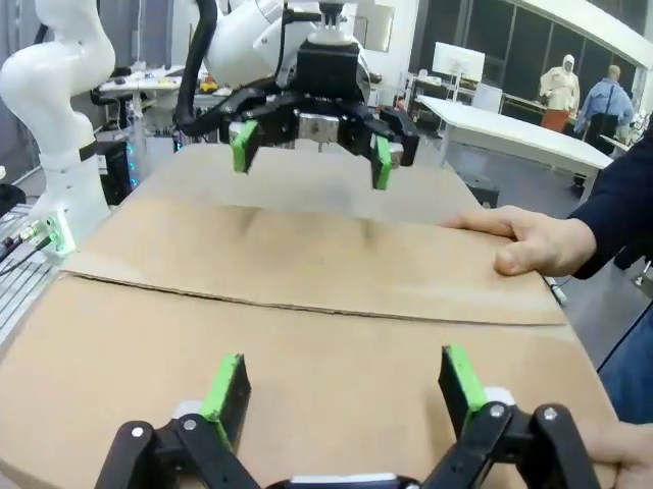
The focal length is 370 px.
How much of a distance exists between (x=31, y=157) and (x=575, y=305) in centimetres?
444.8

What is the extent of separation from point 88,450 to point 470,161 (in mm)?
4402

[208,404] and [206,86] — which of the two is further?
[206,86]

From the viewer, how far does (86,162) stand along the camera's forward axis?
53.7cm

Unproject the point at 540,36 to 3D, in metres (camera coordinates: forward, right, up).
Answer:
(4.294, 3.274, 3.373)

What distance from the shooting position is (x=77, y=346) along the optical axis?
16.1cm

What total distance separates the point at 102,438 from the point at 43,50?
1.907 feet

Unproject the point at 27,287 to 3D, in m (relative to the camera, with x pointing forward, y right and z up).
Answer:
(0.494, -0.532, -0.059)

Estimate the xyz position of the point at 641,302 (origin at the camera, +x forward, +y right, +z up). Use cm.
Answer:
(196.1, 227.2, -34.6)

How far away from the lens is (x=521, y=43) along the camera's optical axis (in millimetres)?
4399

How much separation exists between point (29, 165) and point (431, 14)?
5037mm

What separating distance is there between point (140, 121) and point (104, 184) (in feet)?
1.46

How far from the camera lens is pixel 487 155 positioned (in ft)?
14.25

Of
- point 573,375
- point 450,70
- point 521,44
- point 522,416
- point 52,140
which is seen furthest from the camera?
point 521,44

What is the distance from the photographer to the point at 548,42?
4338 mm

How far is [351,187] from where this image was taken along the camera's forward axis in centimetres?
62.0

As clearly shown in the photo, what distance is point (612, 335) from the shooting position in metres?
1.66

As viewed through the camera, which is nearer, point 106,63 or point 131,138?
point 106,63

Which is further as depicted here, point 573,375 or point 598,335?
point 598,335

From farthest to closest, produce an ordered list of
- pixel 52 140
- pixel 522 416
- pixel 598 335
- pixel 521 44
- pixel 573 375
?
pixel 521 44
pixel 598 335
pixel 52 140
pixel 573 375
pixel 522 416

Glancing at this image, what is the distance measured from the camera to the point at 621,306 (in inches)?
74.74

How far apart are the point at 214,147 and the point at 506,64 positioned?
5.55m

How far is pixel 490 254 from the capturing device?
298 millimetres
